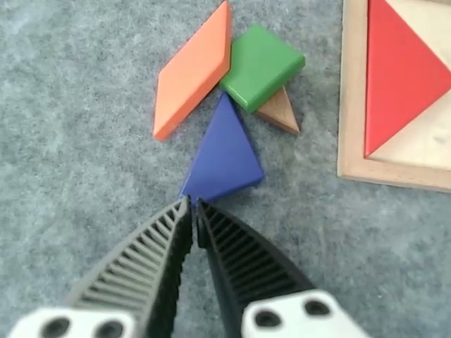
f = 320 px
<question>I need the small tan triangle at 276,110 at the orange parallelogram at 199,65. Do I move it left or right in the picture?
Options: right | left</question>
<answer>left</answer>
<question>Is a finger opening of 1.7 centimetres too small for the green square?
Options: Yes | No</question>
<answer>Yes</answer>
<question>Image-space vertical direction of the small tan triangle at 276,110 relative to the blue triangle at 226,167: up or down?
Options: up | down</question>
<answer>up</answer>
